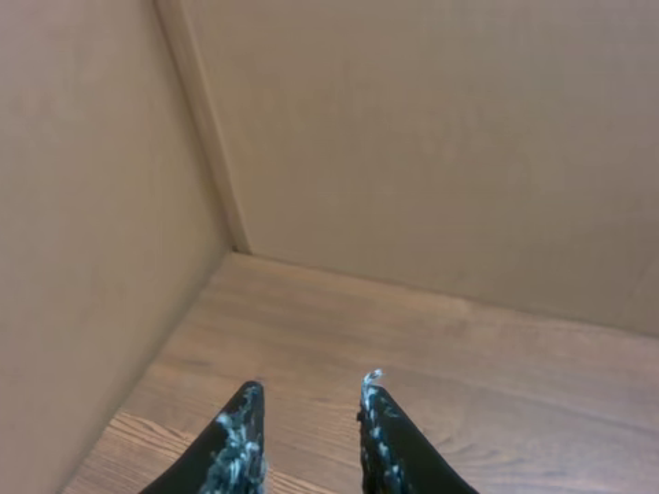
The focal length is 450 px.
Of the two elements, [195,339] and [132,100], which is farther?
[195,339]

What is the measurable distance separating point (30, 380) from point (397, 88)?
0.622m

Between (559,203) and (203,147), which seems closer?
(559,203)

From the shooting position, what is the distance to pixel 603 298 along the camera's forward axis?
0.699 metres

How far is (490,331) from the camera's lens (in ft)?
2.463

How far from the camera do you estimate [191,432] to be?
68.2 centimetres

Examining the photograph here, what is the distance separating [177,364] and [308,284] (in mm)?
278

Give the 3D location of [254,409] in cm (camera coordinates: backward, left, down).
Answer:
(-8.1, 1.4, 3.0)

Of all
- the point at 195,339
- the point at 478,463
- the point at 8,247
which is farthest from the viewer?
the point at 195,339

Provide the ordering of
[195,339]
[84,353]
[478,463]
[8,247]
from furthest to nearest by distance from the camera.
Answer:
[195,339] → [84,353] → [478,463] → [8,247]

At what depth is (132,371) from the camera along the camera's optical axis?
2.494 ft

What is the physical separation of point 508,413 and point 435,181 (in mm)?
353

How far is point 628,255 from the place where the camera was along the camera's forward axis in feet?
2.078

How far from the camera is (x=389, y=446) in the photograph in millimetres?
67

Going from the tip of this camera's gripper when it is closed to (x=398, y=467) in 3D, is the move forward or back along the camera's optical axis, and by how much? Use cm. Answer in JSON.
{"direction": "back", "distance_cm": 3.3}

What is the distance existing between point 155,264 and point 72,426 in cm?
28.0

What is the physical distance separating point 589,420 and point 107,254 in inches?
29.22

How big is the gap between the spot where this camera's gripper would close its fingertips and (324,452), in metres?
0.603

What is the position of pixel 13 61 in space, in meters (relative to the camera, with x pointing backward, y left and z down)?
(-0.497, 0.362, -0.213)

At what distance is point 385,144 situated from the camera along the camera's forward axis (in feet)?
2.151

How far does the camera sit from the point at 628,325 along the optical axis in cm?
71.6

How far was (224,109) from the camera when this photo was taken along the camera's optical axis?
72.2 cm

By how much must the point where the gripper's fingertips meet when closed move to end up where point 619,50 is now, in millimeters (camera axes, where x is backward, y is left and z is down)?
(-377, -308, -241)

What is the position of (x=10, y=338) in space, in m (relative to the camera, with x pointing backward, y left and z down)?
(-0.544, 0.400, 0.114)

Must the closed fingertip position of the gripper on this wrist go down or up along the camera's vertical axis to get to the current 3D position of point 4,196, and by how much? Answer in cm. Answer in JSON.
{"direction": "up", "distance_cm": 9.3}

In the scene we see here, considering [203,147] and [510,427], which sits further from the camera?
[203,147]

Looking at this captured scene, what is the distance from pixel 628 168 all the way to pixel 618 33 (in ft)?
0.545
